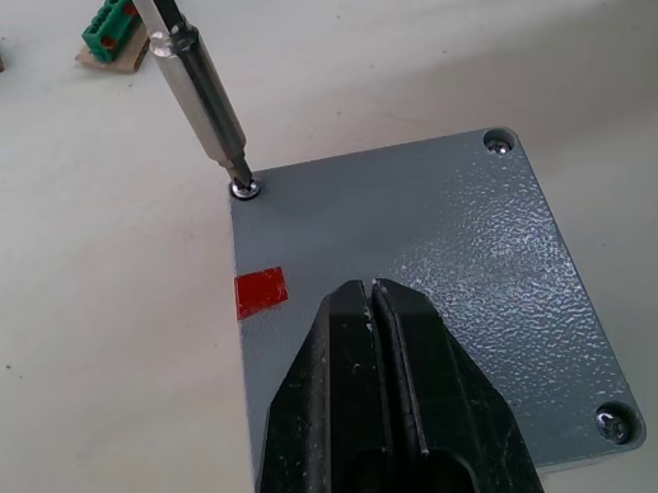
Relative to the camera, the point at (225,150) sits at a depth of 112 millimetres.
Measured point to point, the point at (107,486) and the point at (526,243) are 128 millimetres apart.
The vector from the point at (43,306) to the point at (225,150) has a length of 100 millimetres.
